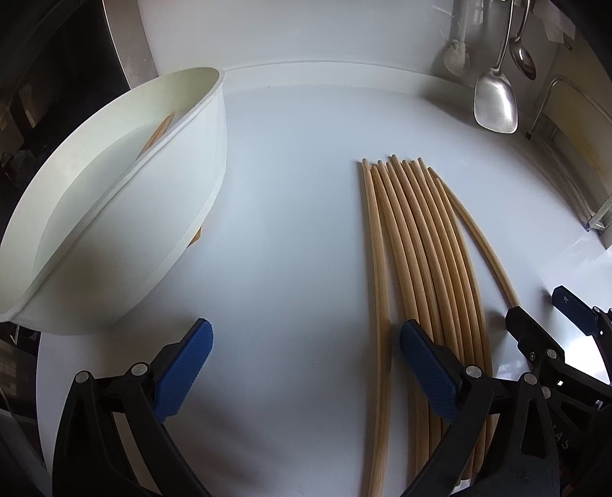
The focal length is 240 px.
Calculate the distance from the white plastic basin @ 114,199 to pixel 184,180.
Estimated: 4.2 cm.
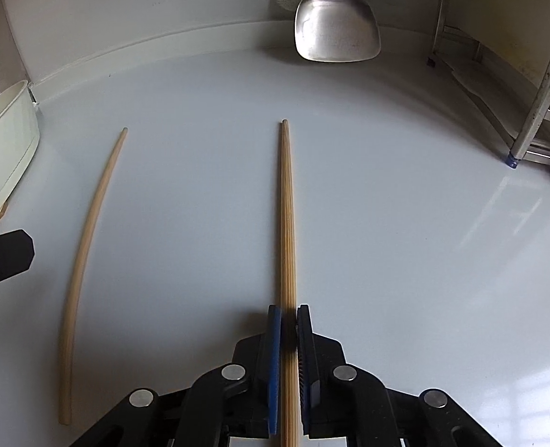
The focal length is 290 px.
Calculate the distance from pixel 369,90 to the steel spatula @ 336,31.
Estimated: 7.9 cm.
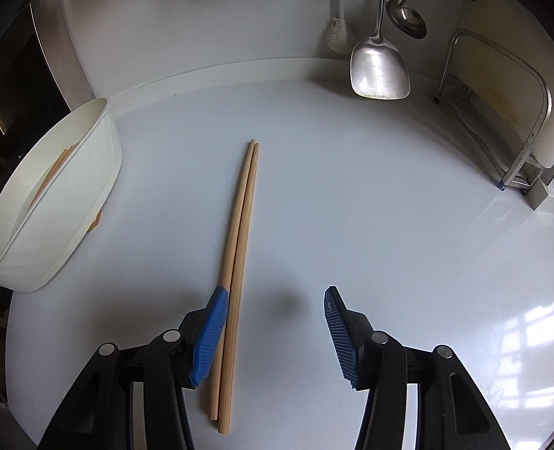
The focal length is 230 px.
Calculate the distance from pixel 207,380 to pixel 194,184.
Estimated: 16.2 cm.
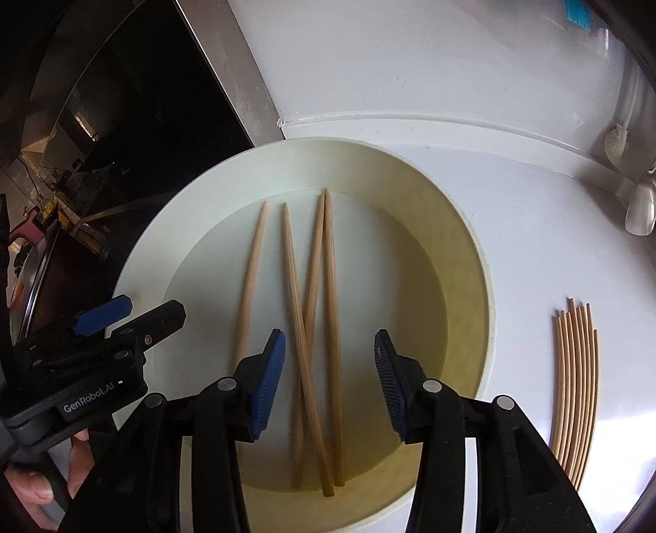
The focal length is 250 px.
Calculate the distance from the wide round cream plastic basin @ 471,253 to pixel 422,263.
Estimated: 6.0 cm.
